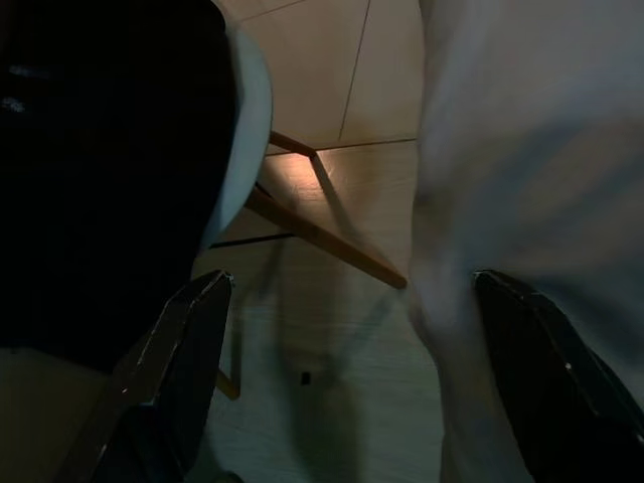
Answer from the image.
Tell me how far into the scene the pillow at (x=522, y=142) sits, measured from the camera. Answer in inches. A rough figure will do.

4 inches

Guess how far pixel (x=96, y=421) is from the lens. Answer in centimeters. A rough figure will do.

6 centimeters

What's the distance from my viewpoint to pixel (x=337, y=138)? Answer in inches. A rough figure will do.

36 inches

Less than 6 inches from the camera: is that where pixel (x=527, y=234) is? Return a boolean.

True

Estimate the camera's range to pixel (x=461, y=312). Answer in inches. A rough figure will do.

4 inches

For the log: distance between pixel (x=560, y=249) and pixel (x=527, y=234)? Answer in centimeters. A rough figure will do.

1 centimeter

